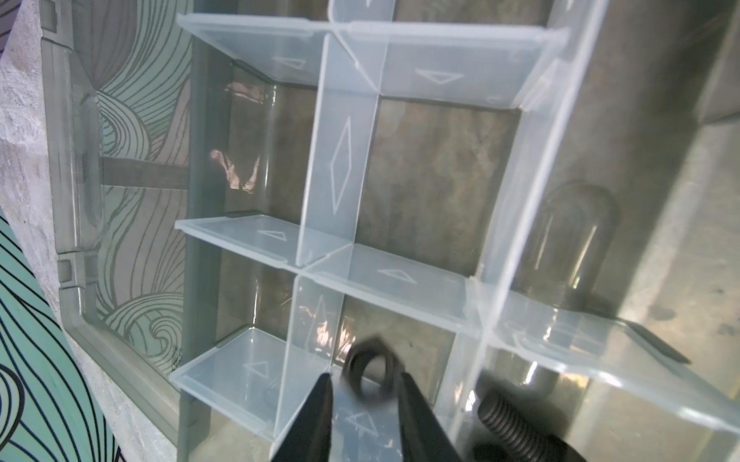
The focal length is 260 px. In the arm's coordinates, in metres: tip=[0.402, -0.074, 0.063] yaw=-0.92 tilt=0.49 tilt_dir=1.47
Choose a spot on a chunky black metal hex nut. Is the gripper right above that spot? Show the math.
Chunky black metal hex nut: at (371, 349)
Going straight down, the gripper lands at: (399, 320)
Error right in the image ≈ -0.016 m
Error up in the image ≈ -0.019 m
Image right, in the arm's axes = (cos(yaw), sin(yaw)) = (cos(-0.92), sin(-0.92)) = (0.606, -0.796)
Image up, in the arm's axes = (-sin(yaw), cos(yaw)) = (0.796, 0.606)
Move = error right × image right + error up × image up = -0.016 × (0.606, -0.796) + (-0.019) × (0.796, 0.606) = (-0.025, 0.001) m
New position = tip + move = (0.402, -0.074) + (-0.025, 0.001) = (0.377, -0.073) m
Length of the move = √((-0.025)² + 0.001²) = 0.025 m
Lined up (within 0.02 m)? 0.025 ≥ 0.02, so no
